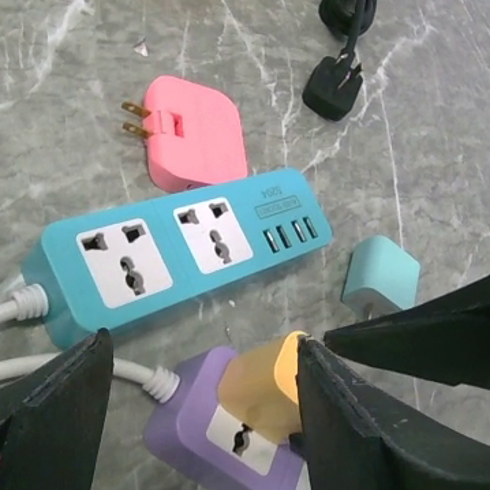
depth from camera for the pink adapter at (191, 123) 291 mm or so.
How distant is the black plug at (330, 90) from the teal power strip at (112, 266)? Somewhere around 228 mm.
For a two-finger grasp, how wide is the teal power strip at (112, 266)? Roughly 49 mm.
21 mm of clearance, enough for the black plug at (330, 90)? No.
